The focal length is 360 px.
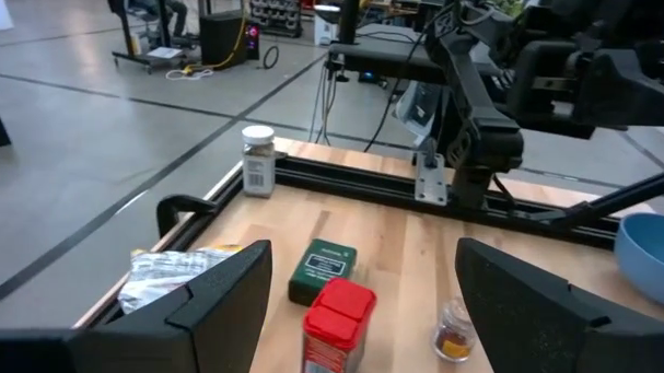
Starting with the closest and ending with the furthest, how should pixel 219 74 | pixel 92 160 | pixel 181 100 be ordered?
pixel 92 160, pixel 181 100, pixel 219 74

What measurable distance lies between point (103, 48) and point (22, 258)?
13.494ft

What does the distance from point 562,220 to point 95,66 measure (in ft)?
16.381

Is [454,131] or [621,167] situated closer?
[454,131]

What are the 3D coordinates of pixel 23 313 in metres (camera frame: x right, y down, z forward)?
(-1.201, 0.494, 1.358)

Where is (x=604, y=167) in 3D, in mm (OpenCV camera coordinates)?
(2218, -151, 2856)

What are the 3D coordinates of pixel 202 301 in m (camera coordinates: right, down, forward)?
(-0.025, 0.022, 0.067)

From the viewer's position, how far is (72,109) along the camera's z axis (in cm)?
304.9

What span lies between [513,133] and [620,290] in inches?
9.75

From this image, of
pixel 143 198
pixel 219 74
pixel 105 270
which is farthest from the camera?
pixel 219 74

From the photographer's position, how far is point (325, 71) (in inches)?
43.18

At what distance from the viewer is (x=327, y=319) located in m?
0.285

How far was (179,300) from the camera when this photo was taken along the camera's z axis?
67 millimetres

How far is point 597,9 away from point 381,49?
0.701 meters

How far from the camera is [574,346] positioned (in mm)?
60

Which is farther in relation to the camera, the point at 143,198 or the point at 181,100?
the point at 181,100

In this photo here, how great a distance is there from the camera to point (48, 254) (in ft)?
5.368

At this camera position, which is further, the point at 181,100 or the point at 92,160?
the point at 181,100

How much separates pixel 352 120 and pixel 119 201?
6.683ft

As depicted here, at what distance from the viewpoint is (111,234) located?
1.781 metres

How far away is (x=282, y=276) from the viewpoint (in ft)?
1.412

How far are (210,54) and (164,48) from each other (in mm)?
630

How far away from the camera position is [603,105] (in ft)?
0.915
